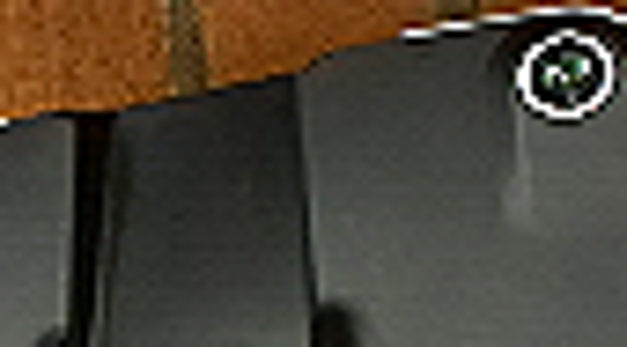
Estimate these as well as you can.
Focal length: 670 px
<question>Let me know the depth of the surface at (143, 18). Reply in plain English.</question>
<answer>85.3 cm.</answer>
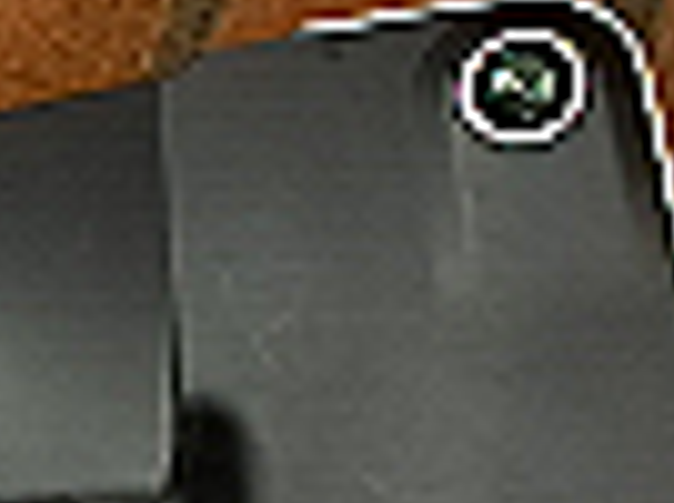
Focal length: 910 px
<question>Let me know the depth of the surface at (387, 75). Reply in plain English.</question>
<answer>44.9 cm.</answer>
